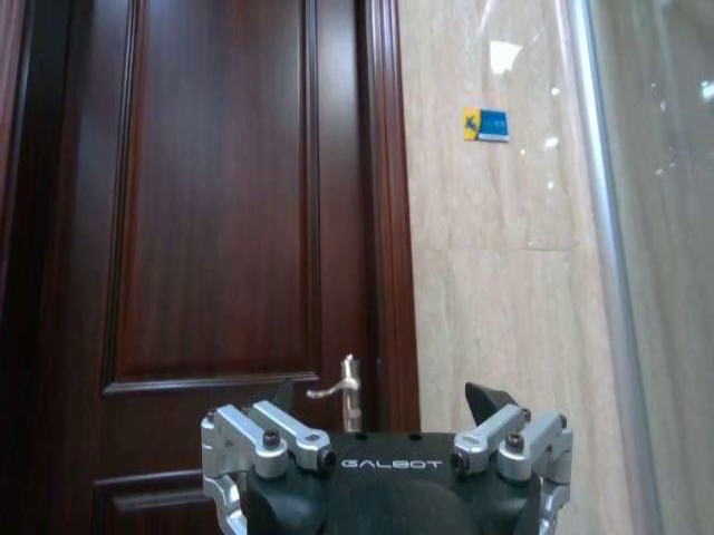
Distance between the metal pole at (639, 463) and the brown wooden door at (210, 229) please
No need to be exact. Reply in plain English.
Going straight from the metal pole at (639, 463) to the brown wooden door at (210, 229) covers 1037 mm.
